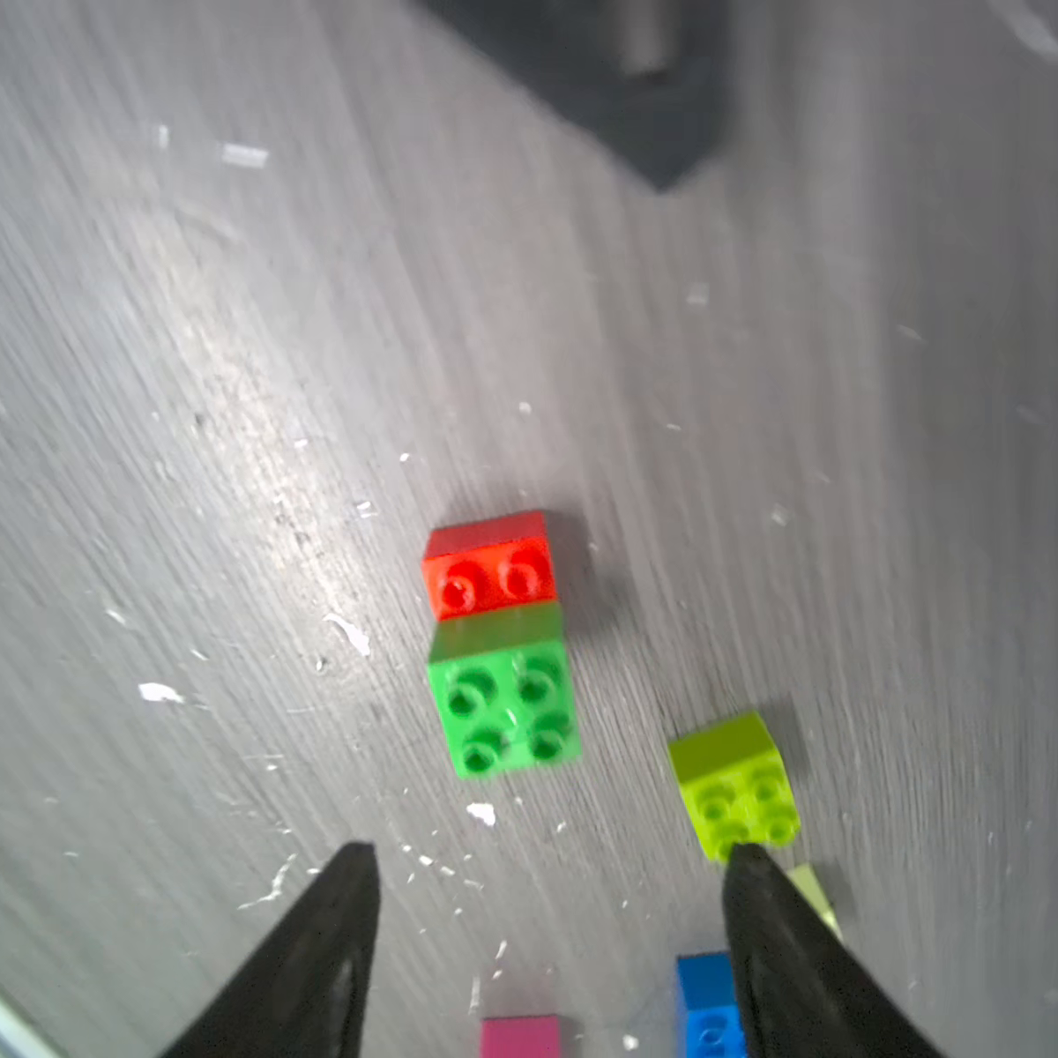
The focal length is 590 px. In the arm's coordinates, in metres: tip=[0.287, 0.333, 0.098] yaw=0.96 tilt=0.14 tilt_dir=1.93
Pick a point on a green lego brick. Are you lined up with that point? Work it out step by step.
Green lego brick: pixel (508, 705)
Spot straight below the gripper: (557, 691)
Offset right in the image ≈ -0.012 m
Offset up in the image ≈ -0.004 m
Image right, in the arm's axes = (cos(yaw), sin(yaw)) = (cos(0.96), sin(0.96)) = (0.574, 0.819)
Image up, in the arm's axes = (-sin(yaw), cos(yaw)) = (-0.819, 0.574)
Move = offset right × image right + offset up × image up = -0.012 × (0.574, 0.819) + (-0.004) × (-0.819, 0.574) = (-0.004, -0.012) m
Goal = tip + move = (0.287, 0.333) + (-0.004, -0.012) = (0.283, 0.321) m
Length of the move = √((-0.004)² + (-0.012)²) = 0.013 m
Lined up (within 0.02 m)? 0.013 < 0.02, so yes
